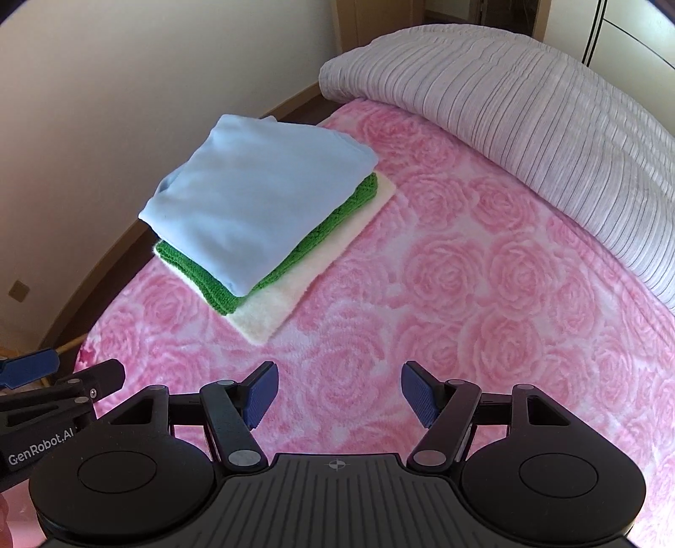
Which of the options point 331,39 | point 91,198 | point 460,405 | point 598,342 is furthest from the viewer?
point 331,39

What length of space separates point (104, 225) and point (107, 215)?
0.179 feet

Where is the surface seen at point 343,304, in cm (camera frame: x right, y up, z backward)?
(1.7, -1.7, -42.6)

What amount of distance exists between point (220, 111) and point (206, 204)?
119.4 cm

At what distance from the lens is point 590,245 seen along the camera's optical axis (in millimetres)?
408

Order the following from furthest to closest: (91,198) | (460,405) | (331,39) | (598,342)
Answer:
(331,39), (91,198), (598,342), (460,405)

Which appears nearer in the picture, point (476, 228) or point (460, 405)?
point (460, 405)

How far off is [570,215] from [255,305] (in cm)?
53.5

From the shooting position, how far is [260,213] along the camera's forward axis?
1.221 feet

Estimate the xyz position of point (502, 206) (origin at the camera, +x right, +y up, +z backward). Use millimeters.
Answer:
(293, 146, -469)

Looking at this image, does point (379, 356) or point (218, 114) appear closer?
point (379, 356)

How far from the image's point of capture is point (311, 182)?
0.393m

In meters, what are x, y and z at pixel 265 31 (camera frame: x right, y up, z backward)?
(-0.297, 1.198, -1.067)

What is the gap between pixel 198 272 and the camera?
38.8cm

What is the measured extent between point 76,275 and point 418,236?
1539mm

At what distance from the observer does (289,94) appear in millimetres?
1445

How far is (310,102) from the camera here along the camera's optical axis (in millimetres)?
1546

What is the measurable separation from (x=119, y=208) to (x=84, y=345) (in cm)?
100.5

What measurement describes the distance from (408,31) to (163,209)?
78.5cm

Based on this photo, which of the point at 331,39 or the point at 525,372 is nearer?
the point at 525,372

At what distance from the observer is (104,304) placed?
1233 millimetres

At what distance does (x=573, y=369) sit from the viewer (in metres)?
0.350

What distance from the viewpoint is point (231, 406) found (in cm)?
8.0
